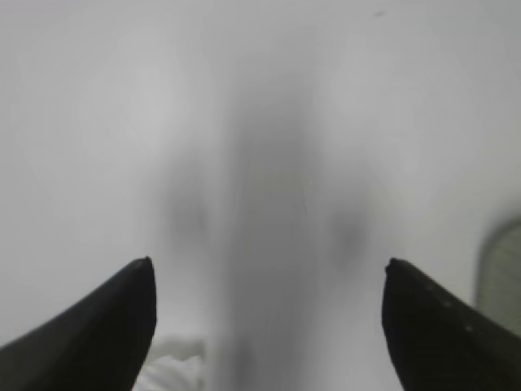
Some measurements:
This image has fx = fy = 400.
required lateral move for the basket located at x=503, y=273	Right.
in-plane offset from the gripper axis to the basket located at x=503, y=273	15.1 centimeters to the right and 7.1 centimeters down.
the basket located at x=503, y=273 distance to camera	25.7 centimeters.
